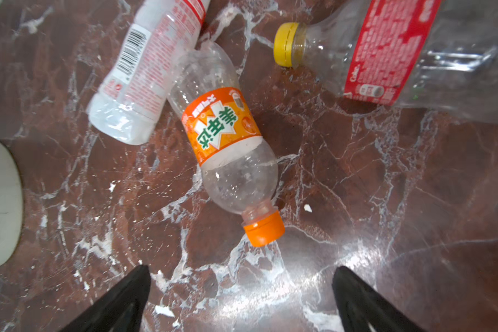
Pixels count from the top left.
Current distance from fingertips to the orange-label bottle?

3.6 in.

